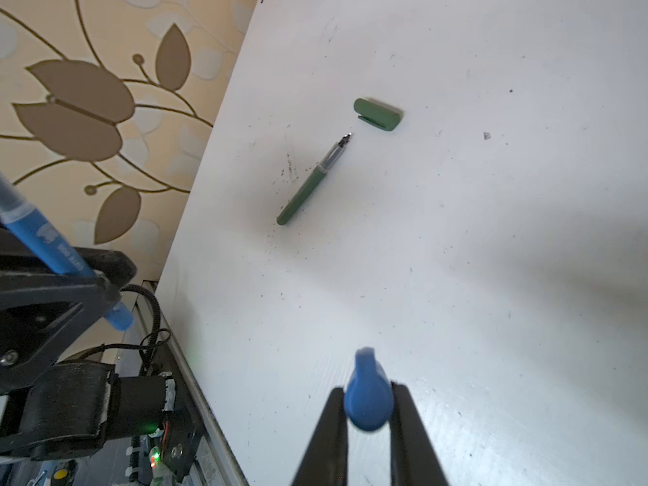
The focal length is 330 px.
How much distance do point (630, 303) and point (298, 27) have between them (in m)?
0.487

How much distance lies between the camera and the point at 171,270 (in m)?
0.626

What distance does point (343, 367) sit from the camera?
0.855 ft

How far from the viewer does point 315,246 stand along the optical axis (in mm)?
319

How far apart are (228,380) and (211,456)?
6.9cm

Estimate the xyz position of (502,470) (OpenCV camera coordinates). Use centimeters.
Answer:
(9.1, 10.7, 16.2)

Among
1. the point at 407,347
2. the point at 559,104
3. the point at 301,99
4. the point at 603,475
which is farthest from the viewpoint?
the point at 301,99

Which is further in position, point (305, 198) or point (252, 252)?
point (252, 252)

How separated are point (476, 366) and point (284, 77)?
1.374 feet

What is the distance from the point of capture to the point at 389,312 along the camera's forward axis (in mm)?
235

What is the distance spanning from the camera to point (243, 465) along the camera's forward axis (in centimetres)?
33.6

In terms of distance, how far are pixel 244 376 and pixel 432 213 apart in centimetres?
26.0

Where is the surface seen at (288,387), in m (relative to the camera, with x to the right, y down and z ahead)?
(-0.028, 0.119, 0.307)

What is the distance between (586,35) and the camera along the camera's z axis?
16.3 centimetres

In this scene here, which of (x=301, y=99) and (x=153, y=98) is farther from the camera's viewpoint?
(x=153, y=98)

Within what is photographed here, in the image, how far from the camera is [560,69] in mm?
172

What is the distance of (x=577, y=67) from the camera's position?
16.5 cm

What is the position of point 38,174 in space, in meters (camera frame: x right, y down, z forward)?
(-0.454, -0.107, 0.592)

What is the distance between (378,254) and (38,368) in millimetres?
206

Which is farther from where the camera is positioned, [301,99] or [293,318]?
[301,99]

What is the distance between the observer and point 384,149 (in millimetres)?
273

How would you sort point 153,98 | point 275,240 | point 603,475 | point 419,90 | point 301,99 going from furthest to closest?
point 153,98 → point 301,99 → point 275,240 → point 419,90 → point 603,475

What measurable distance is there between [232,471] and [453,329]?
0.268 m
